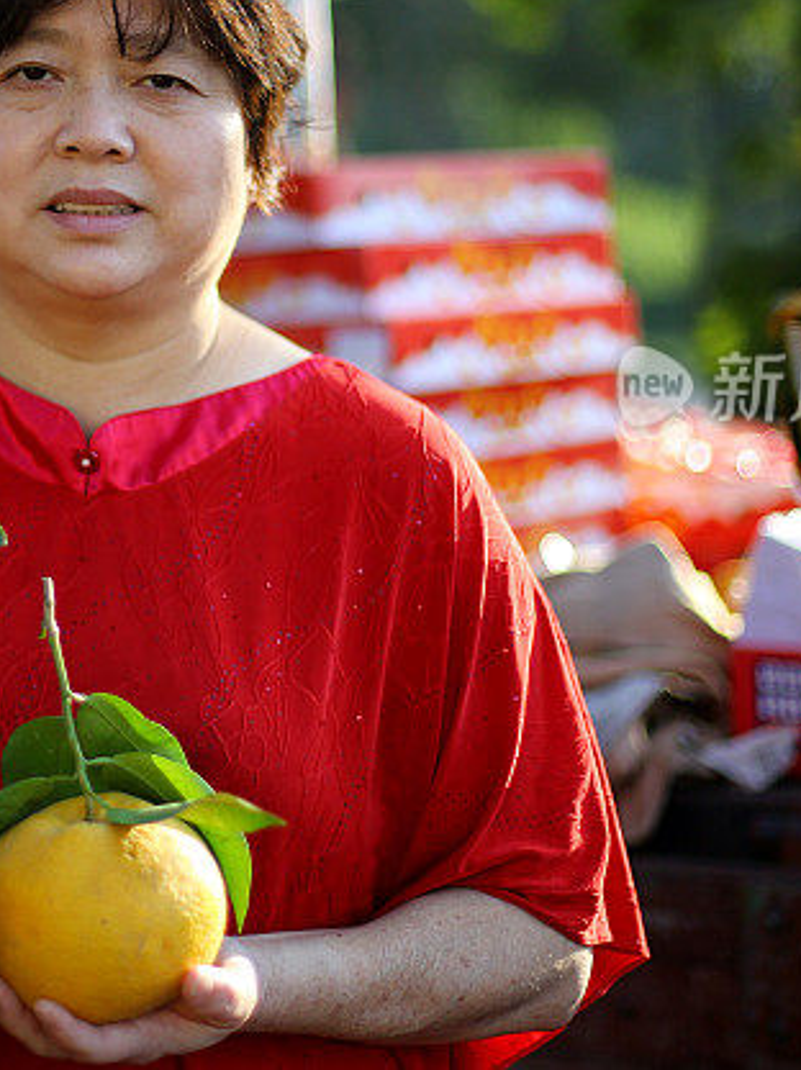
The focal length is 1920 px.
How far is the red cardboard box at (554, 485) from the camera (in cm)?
386.7
